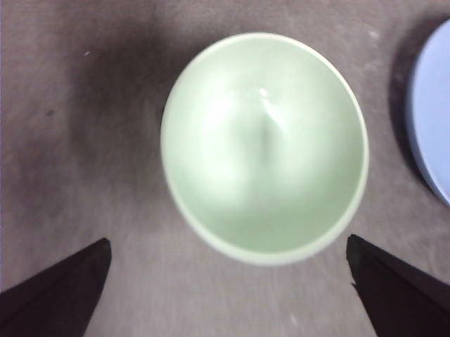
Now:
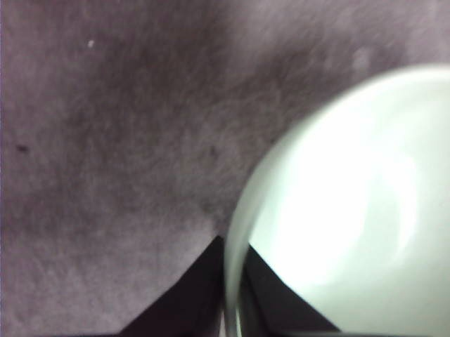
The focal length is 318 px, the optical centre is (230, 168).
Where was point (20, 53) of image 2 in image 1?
[48, 60]
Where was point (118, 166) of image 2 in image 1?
[106, 121]
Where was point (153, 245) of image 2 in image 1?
[131, 168]
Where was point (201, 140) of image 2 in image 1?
[155, 104]
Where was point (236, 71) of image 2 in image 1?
[173, 64]
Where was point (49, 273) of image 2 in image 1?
[68, 186]
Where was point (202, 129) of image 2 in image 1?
[156, 98]
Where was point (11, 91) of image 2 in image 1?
[43, 81]
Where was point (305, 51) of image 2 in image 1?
hidden
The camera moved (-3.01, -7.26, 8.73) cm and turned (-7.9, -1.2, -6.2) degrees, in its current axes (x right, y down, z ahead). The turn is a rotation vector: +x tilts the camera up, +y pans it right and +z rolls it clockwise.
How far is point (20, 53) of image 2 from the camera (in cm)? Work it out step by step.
Same point in image 1: (48, 60)
Lens distortion: small
Without the rotation = (48, 60) rotated by (7.9, 1.2, 6.2) degrees = (61, -10)
Disparity in y = -10 - 53 = -63 px
Pixels from centre = -10 - 168 = -178 px
Depth = (focal length * move down - pixels from centre * move ahead) / disparity = (318 * (-7.26) - (-178) * 8.73) / (-63) = (-2308.68 - (-1553.94)) / (-63) = -754.74 / (-63) = 12.0 cm
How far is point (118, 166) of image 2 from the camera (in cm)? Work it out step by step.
Same point in image 1: (106, 121)
Lens distortion: small
Without the rotation = (106, 121) rotated by (7.9, 1.2, 6.2) degrees = (118, 62)
Disparity in y = 62 - 166 = -104 px
Pixels from centre = 62 - 168 = -106 px
Depth = (focal length * move down - pixels from centre * move ahead) / disparity = (318 * (-7.26) - (-106) * 8.73) / (-104) = (-2308.68 - (-925.38)) / (-104) = -1383.3 / (-104) = 13.3 cm
